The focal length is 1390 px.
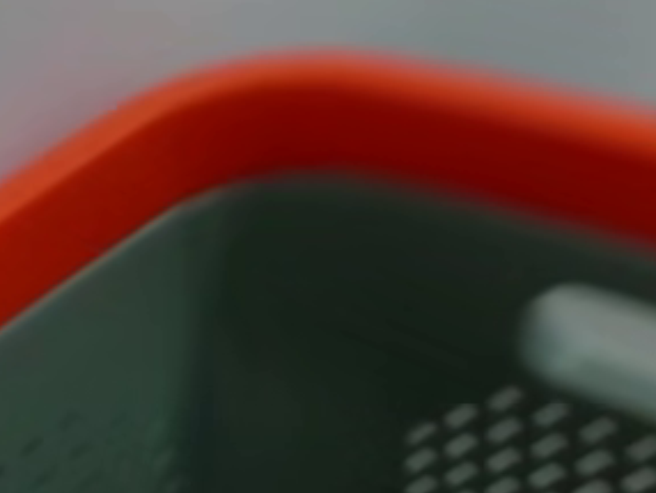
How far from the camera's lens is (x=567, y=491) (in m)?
0.307

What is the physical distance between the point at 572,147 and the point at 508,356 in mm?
56

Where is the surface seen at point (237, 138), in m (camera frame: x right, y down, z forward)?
(-0.018, -0.021, 0.278)

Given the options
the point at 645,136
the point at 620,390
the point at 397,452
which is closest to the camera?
the point at 645,136

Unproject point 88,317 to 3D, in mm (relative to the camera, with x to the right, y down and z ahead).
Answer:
(-47, 14, 273)

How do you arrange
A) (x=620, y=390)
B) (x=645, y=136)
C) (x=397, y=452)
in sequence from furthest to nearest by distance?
1. (x=397, y=452)
2. (x=620, y=390)
3. (x=645, y=136)

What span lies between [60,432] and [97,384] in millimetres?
12

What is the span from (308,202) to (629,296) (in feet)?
0.212

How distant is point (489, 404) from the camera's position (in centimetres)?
30.2

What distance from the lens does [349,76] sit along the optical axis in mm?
269

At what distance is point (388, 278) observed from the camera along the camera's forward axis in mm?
291

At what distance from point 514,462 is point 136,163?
108 mm

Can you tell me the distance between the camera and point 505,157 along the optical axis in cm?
26.0

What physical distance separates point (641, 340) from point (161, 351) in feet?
0.316

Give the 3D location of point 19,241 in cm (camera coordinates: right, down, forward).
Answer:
(-5.6, -0.1, 25.2)

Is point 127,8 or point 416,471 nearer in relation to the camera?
point 127,8

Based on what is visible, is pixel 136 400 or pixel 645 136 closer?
pixel 645 136

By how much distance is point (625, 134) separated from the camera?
9.69 inches

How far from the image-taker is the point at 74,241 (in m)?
0.263

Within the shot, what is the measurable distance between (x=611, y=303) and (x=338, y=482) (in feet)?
0.310

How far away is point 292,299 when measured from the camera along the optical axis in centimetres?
29.9

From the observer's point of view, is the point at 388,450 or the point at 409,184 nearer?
the point at 409,184

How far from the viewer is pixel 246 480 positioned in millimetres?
329
